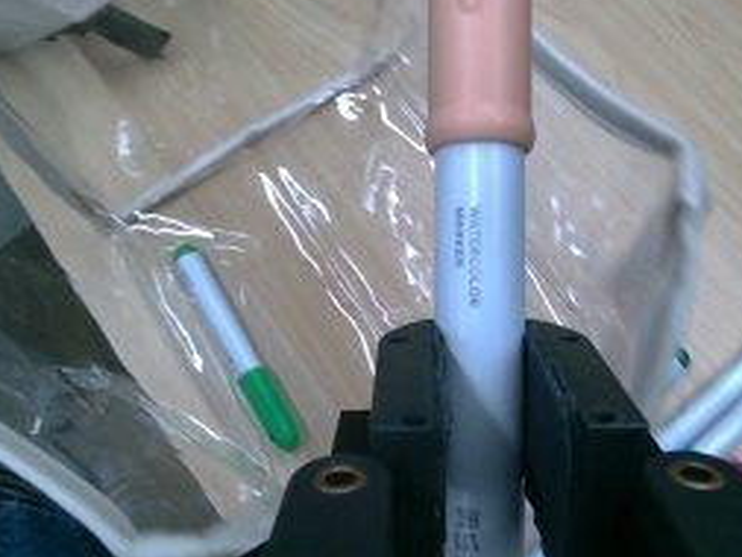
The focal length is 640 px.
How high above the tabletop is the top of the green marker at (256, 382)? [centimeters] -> Its top is 1.6 cm up.
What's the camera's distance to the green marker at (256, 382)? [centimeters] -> 33.5 cm from the camera.
